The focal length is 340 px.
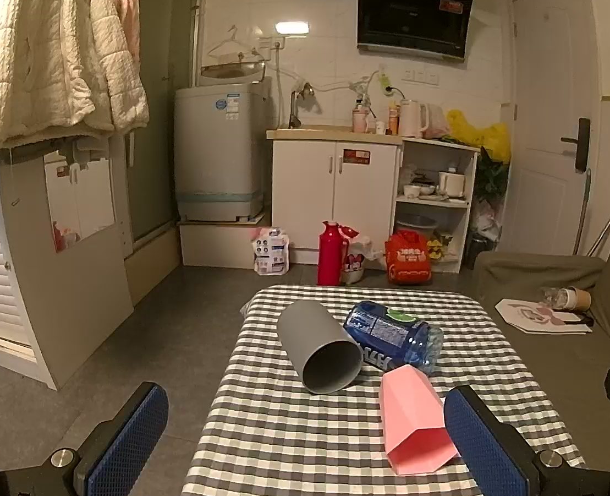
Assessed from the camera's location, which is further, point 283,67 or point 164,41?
point 283,67

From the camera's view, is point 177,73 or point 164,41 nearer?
point 164,41

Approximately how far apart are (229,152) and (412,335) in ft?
5.45

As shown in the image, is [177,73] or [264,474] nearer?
[264,474]

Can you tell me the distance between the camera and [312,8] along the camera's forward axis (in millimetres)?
1936

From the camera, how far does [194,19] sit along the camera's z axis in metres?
1.93

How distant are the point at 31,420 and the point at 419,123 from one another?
2.35 meters

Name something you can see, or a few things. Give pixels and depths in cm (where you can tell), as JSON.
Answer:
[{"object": "pink faceted cup", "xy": [414, 420], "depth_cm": 23.7}, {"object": "grey round cup", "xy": [320, 349]}, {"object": "checked tablecloth", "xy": [318, 492], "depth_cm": 22.5}, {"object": "blue plastic bottle", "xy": [395, 335], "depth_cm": 35.6}]

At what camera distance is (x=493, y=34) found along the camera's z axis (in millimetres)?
1800

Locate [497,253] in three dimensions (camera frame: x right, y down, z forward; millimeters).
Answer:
(661, 2, 1034)

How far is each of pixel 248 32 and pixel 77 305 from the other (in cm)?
203.7

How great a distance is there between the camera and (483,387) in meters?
0.34

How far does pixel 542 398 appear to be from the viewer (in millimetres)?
311

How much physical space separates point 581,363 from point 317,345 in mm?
835

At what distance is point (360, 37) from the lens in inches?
73.79

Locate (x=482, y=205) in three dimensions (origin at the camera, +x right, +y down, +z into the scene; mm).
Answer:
(1179, -312, 2042)

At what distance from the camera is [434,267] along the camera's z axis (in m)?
2.04

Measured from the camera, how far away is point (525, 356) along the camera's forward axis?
70.7 cm
